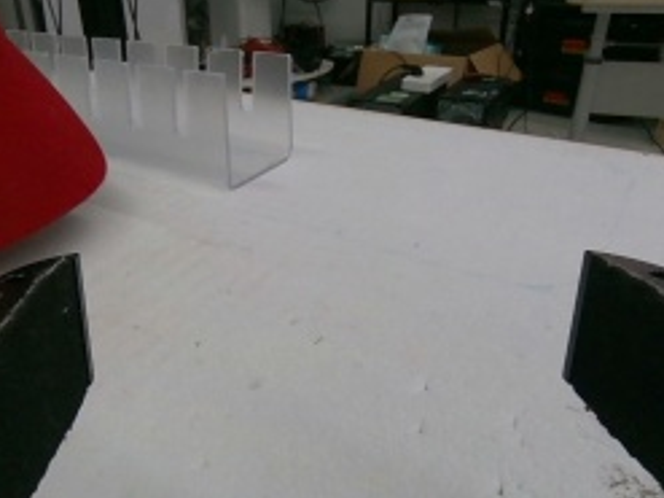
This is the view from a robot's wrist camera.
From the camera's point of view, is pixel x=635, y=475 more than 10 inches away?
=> no
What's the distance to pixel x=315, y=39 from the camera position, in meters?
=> Looking through the camera, pixel x=315, y=39 is about 3.322 meters away.
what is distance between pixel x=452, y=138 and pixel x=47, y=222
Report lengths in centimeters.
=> The actual distance between pixel x=452, y=138 and pixel x=47, y=222 is close to 28.4 centimeters.
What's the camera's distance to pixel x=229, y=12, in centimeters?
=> Pixel x=229, y=12 lies at roughly 297.5 centimeters from the camera.
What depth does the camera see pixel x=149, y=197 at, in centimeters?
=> The range from the camera to pixel x=149, y=197 is 32.9 centimeters.
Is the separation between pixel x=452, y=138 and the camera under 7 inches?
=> no
